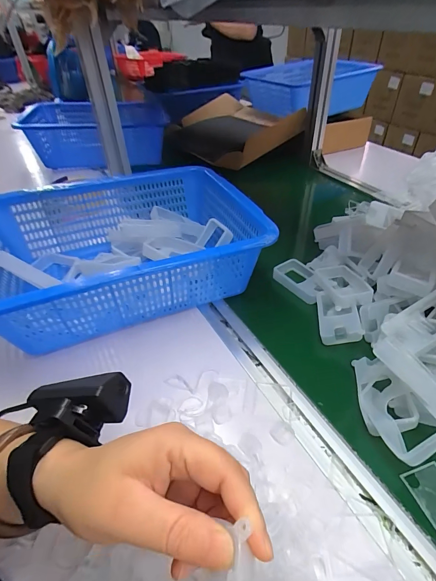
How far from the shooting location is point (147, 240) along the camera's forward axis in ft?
1.766

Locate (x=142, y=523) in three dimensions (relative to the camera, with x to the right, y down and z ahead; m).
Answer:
(-0.034, 0.108, 0.144)

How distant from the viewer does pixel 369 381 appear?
36.3 cm

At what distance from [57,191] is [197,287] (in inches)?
12.49

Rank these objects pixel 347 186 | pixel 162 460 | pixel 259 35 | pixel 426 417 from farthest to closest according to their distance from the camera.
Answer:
pixel 259 35 > pixel 347 186 > pixel 426 417 > pixel 162 460

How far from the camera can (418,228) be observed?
1.531 ft

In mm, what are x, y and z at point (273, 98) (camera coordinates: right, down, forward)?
(200, -669, 1179)

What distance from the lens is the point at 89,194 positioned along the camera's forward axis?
604 millimetres

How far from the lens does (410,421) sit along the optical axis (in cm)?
31.0

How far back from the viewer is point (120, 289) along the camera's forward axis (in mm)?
393

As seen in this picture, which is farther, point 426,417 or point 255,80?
point 255,80

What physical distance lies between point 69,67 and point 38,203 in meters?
1.557

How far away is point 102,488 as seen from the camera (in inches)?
6.11

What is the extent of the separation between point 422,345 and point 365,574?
0.241 metres

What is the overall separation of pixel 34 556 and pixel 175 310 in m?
0.301

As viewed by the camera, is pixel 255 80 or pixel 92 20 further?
pixel 255 80

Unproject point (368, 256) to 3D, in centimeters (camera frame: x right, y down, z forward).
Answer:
(24.8, -5.3, 52.0)

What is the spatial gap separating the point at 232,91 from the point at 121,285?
132.3 cm

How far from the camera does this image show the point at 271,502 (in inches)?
10.62

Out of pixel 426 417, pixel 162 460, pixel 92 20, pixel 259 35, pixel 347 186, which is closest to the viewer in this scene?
pixel 162 460

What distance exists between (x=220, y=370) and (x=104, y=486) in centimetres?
25.1

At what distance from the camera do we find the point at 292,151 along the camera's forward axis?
0.997 m

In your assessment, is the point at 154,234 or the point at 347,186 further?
the point at 347,186
